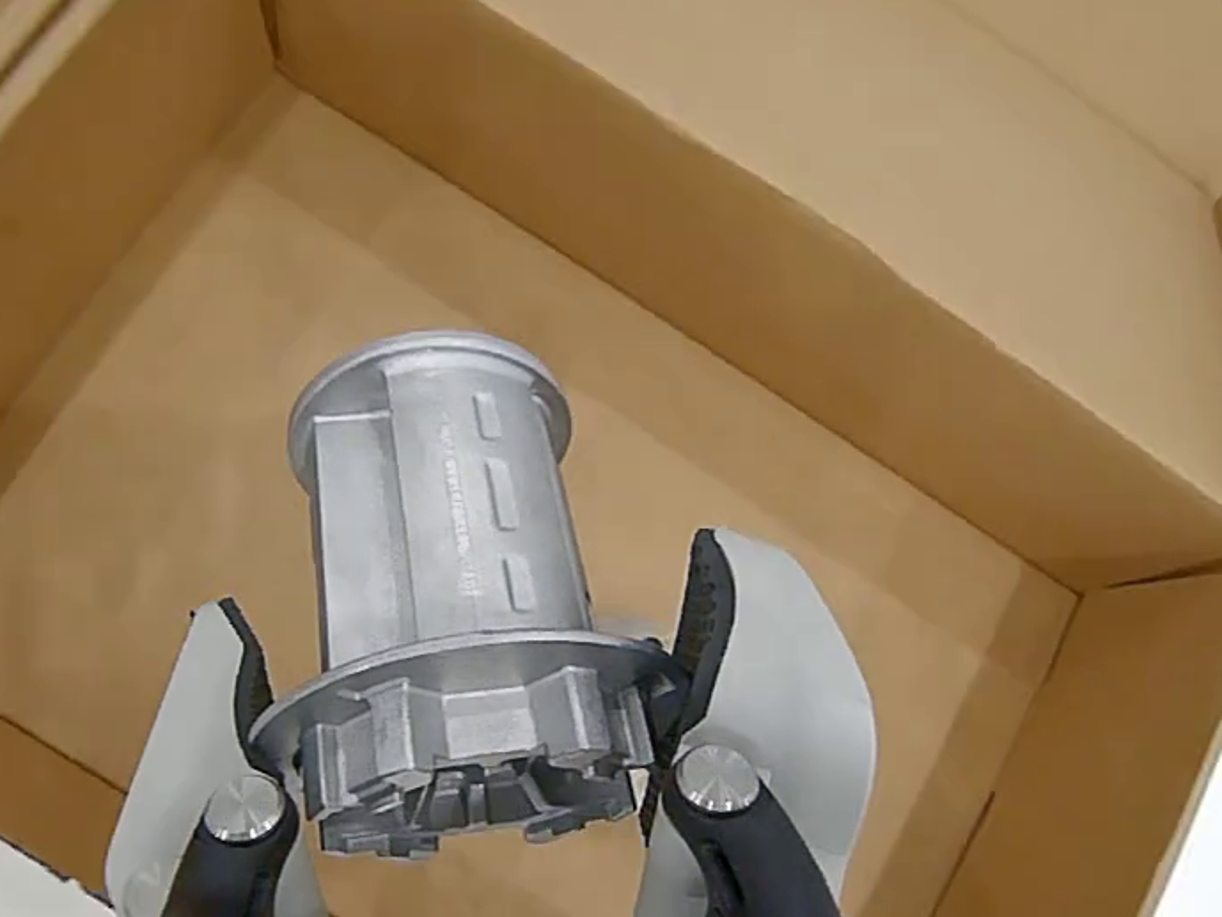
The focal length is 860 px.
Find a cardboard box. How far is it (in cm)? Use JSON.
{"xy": [917, 238], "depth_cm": 23.3}
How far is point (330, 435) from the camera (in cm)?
11.4
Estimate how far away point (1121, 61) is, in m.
0.33
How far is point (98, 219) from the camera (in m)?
0.22
